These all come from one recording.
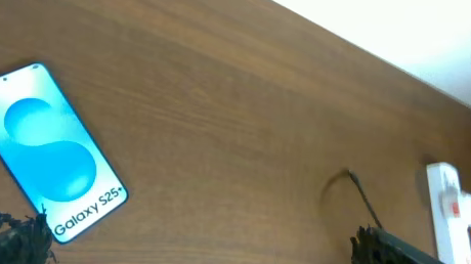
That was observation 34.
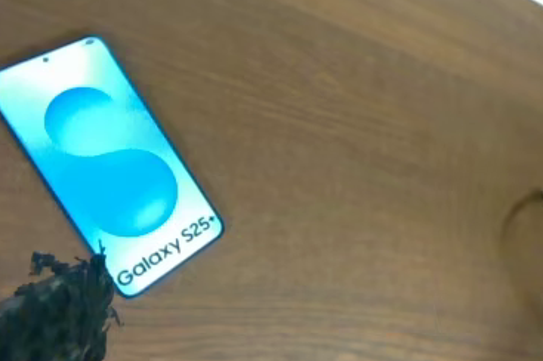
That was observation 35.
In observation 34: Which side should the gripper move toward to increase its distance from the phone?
right
